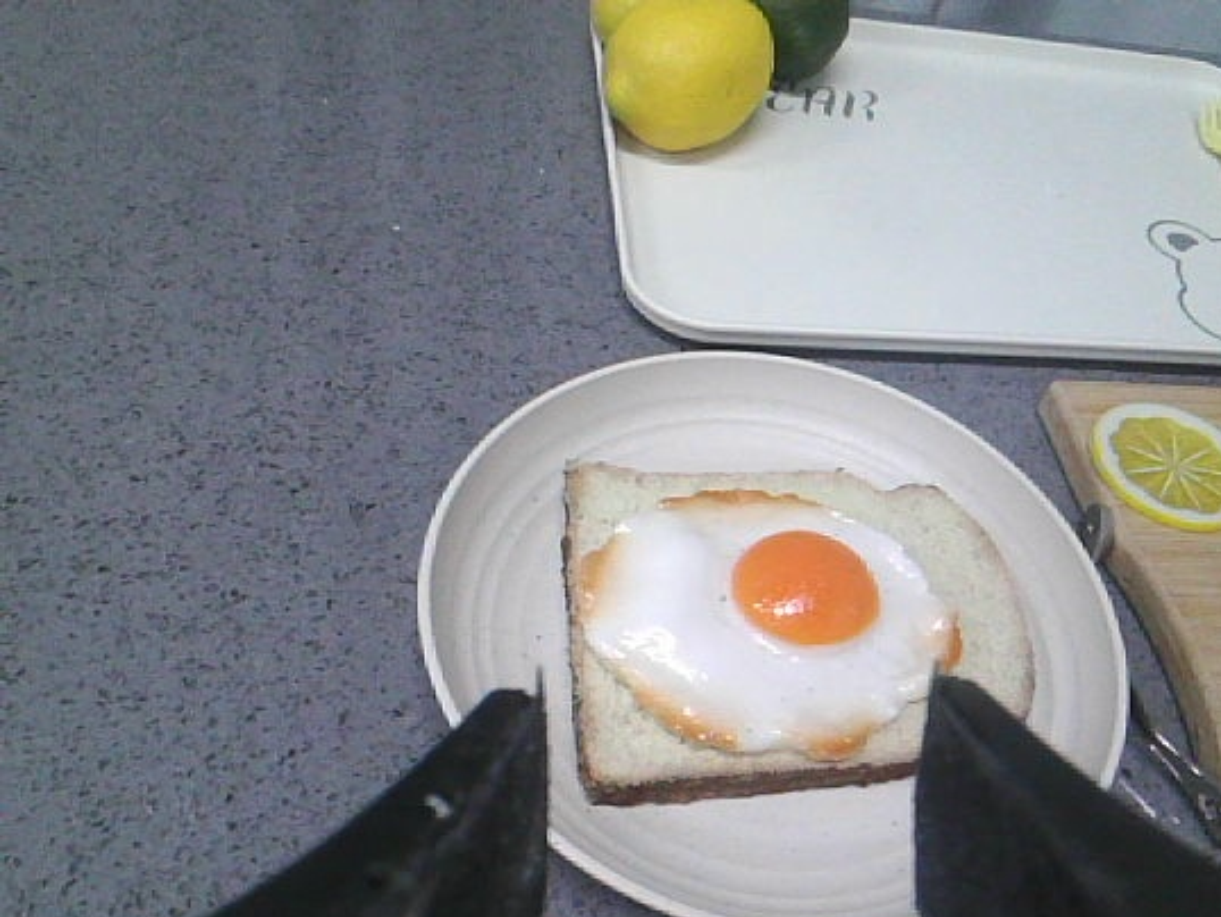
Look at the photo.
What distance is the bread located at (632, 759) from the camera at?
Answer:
0.282 meters
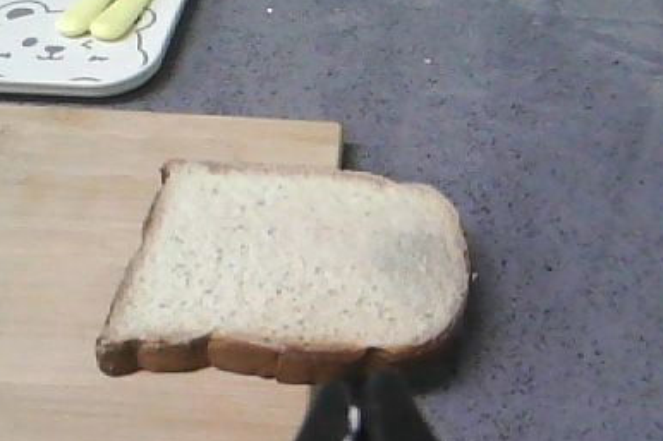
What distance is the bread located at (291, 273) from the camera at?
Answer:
0.337 meters
